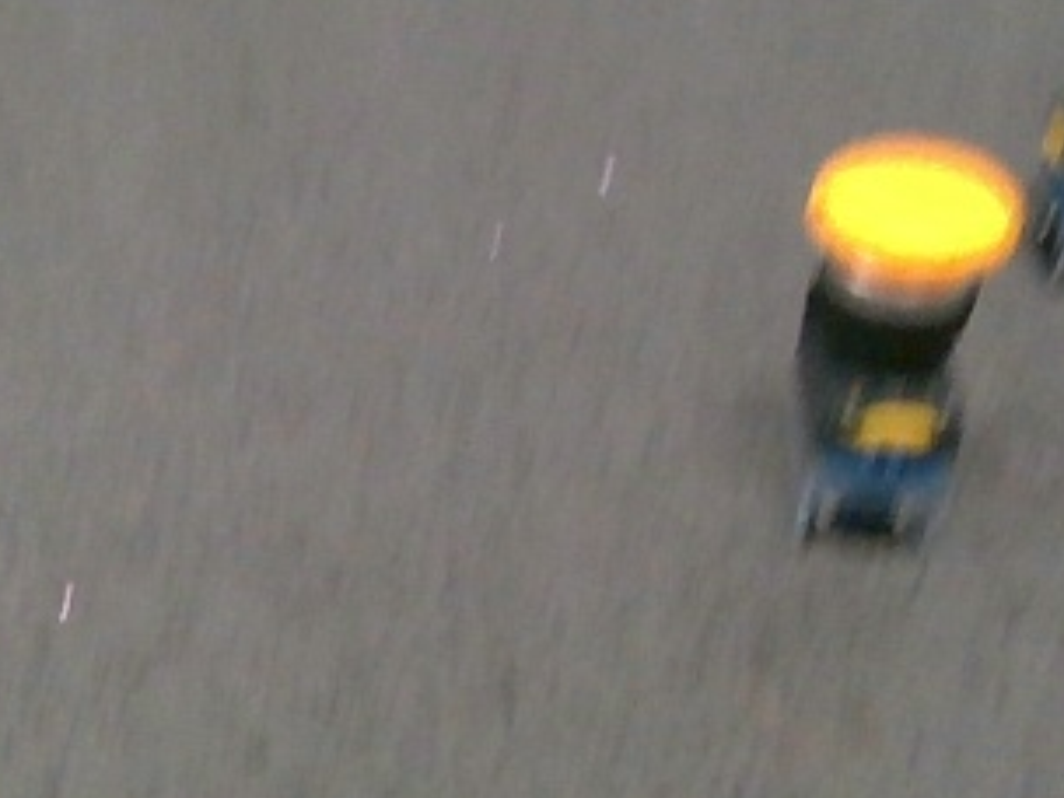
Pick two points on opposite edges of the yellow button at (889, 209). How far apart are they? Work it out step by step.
True span ≈ 3.7 cm
Endpoints: (811, 198), (1019, 228)
Span in the image = √((1019 − 811)² + (228 − 198)²) = 210 px
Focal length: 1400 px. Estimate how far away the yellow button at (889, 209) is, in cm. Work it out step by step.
Distance = focal length × true span ÷ span in the image = 1400 × 3.7 ÷ 210 = 24.7 cm
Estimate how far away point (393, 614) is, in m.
0.278
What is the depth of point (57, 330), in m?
0.360
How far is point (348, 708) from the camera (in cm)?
26.0
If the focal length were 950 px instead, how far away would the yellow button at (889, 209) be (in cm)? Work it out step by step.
Distance = focal length × true span ÷ span in the image = 950 × 3.7 ÷ 210 = 16.7 cm
